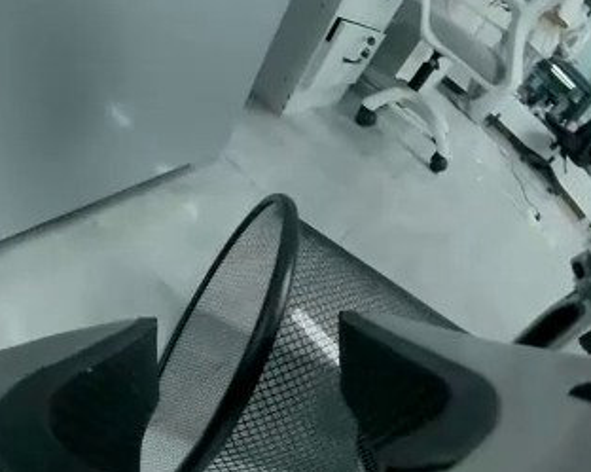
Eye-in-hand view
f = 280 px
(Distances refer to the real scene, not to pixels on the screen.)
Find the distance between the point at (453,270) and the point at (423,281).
13.6 cm
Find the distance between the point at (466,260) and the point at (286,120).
56.7 cm
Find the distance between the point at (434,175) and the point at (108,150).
93.5 cm
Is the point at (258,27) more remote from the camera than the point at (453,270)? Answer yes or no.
no
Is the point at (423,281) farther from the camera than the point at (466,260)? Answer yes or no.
no
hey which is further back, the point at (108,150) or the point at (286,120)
the point at (286,120)
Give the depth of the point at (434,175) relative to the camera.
89.8 cm
